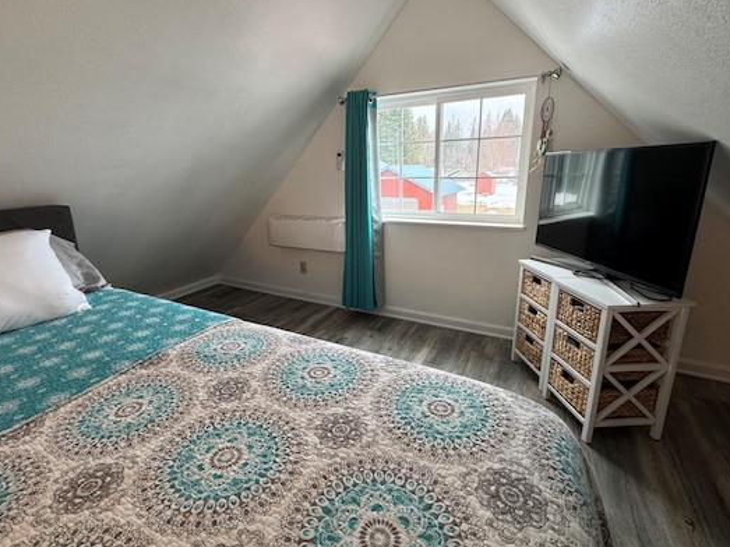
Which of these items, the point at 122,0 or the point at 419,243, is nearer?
the point at 122,0

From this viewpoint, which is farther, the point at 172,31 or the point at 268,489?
the point at 172,31

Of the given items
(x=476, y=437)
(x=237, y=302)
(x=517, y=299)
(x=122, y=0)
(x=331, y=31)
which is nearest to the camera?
(x=476, y=437)

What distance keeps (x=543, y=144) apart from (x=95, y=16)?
2365mm

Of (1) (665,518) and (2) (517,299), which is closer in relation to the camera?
(1) (665,518)

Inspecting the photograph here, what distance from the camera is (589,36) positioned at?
4.84ft

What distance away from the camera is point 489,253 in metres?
2.63

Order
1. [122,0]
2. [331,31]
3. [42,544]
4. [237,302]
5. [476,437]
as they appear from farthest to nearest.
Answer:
[237,302] → [331,31] → [122,0] → [476,437] → [42,544]

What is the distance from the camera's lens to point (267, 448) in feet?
2.79

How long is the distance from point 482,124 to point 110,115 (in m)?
2.24

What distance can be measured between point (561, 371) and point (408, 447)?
4.59 feet

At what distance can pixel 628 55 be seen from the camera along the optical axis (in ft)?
4.40

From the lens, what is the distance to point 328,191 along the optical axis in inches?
122

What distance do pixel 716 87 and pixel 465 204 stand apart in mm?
1643

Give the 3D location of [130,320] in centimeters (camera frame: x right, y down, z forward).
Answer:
(-101, 20, 151)

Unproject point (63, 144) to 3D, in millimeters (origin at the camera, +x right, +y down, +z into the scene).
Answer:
(-1455, -624, 1642)

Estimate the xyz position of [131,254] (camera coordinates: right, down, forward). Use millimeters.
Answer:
(-1809, -149, 2698)

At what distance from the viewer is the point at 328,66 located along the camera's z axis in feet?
7.87

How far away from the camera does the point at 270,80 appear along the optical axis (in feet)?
7.05

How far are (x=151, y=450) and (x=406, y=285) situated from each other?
232 centimetres

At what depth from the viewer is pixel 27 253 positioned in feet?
4.97

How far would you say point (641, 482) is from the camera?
1.55 m

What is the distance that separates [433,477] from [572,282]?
1.42 m
